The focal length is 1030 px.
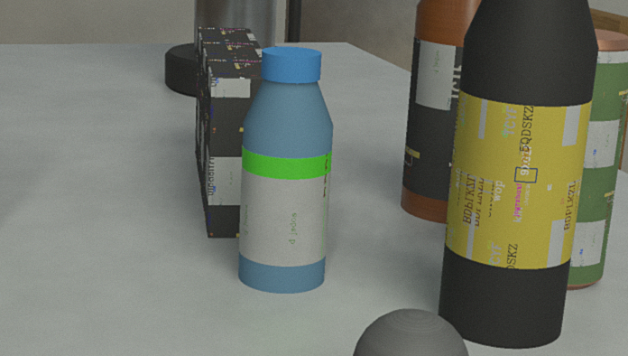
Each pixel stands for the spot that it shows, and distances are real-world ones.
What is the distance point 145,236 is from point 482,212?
0.219 m

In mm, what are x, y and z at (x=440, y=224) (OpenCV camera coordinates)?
(79, 29, 649)

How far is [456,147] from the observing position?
1.578 feet

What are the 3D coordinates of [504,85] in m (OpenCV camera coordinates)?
(0.083, -0.040, 0.451)

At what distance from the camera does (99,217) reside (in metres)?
0.628

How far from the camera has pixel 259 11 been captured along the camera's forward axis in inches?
38.03

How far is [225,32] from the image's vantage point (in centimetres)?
73.2

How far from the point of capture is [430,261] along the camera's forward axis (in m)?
0.586

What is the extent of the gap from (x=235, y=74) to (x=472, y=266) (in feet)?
0.611

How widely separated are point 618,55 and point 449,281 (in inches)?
5.61

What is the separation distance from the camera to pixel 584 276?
1.806 ft

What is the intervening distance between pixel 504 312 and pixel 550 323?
0.084 ft

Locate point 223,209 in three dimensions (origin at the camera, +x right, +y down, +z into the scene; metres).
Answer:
(-0.053, 0.018, 0.598)

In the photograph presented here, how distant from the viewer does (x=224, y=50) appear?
660 mm

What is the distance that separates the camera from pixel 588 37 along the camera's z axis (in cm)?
45.3

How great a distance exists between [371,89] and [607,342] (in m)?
0.578

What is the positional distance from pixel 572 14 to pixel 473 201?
0.306ft

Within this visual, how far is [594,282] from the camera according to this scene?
55.6cm
